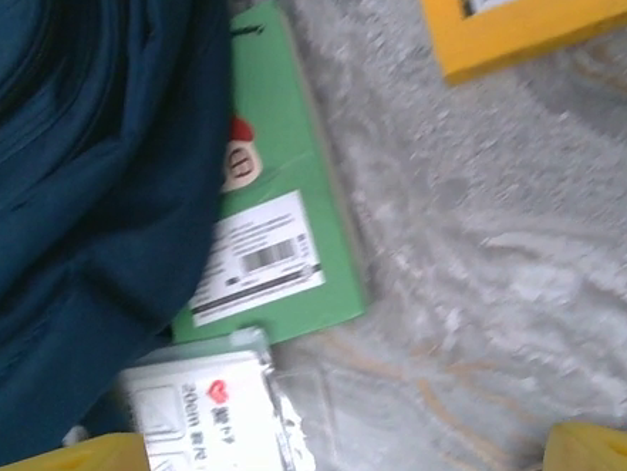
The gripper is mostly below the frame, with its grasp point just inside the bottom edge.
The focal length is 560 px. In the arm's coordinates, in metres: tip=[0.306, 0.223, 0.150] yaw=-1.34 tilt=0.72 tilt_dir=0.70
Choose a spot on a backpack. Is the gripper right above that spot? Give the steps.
Backpack: pixel (57, 111)
Going straight down, the gripper lands at: (470, 390)
Offset right in the picture ≈ -0.153 m
Offset up in the picture ≈ 0.113 m
Picture right, in the arm's axes = (cos(yaw), sin(yaw)) = (cos(-1.34), sin(-1.34)) = (0.229, -0.973)
Picture up, in the arm's axes = (-sin(yaw), cos(yaw)) = (0.973, 0.229)
Move = offset right × picture right + offset up × picture up = -0.153 × (0.229, -0.973) + 0.113 × (0.973, 0.229) = (0.075, 0.175) m
Goal = tip + move = (0.306, 0.223) + (0.075, 0.175) = (0.381, 0.398) m
Distance to move = √(0.075² + 0.175²) = 0.190 m
Lined up (within 0.02 m)? 0.190 ≥ 0.02, so no
